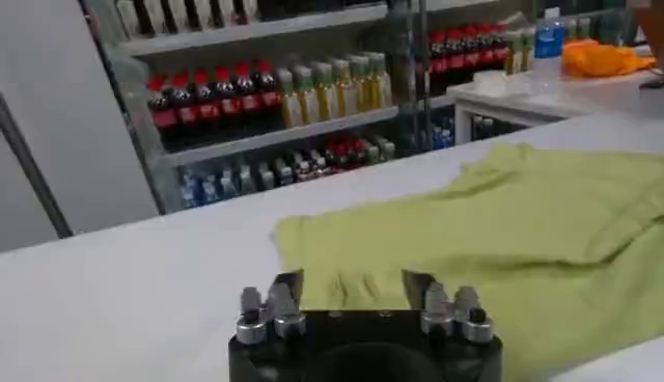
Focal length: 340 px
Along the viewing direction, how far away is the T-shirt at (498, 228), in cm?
Looks like 36.4cm.
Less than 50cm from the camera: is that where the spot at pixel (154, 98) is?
no
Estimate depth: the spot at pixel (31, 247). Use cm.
That's 49.6cm.
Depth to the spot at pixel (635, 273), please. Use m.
It's roughly 0.279m from the lens.
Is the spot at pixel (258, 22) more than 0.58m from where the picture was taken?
yes
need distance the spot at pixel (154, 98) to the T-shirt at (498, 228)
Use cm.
My estimate is 113.1cm.
